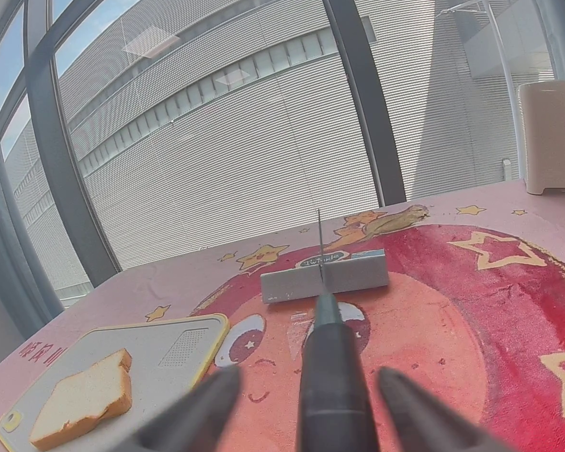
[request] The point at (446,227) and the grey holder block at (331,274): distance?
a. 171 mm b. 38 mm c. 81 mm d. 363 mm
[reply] a.
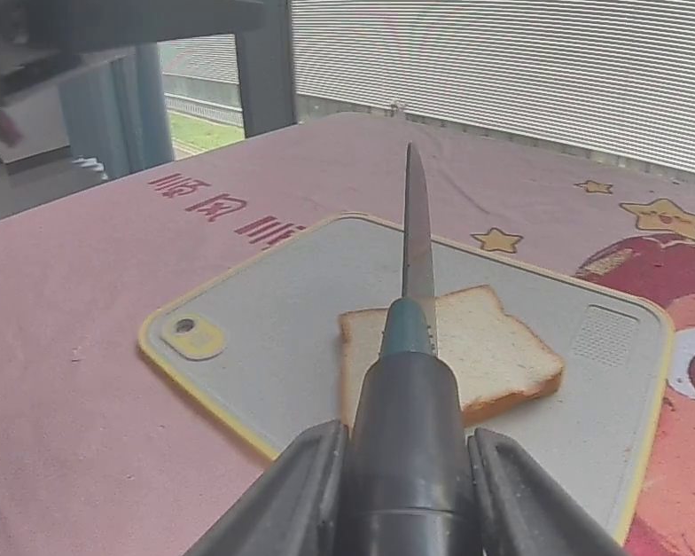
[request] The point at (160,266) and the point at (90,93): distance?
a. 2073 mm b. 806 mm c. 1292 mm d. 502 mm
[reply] a.
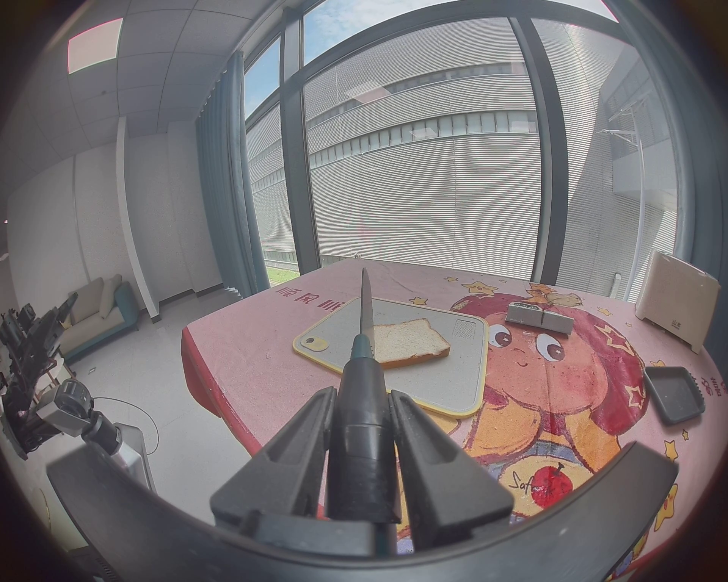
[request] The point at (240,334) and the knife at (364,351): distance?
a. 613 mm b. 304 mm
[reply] b.
